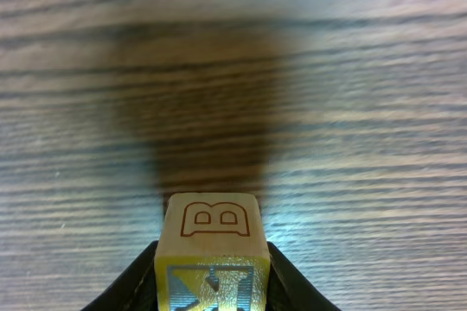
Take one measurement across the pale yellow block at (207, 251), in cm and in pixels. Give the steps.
Real size ~ 3.0 cm
Endpoints: (156, 251), (268, 251)
Size in the image = 268 - 156 = 112 px
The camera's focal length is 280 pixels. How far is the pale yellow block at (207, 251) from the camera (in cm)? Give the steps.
Distance = focal length * real size / size in the image = 280 * 3.0 / 112 = 7.5 cm
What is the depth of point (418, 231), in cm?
10.2
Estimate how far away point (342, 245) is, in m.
0.106
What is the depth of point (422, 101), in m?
0.083
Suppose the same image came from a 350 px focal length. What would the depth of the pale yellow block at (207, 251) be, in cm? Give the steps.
Distance = focal length * real size / size in the image = 350 * 3.0 / 112 = 9.4 cm
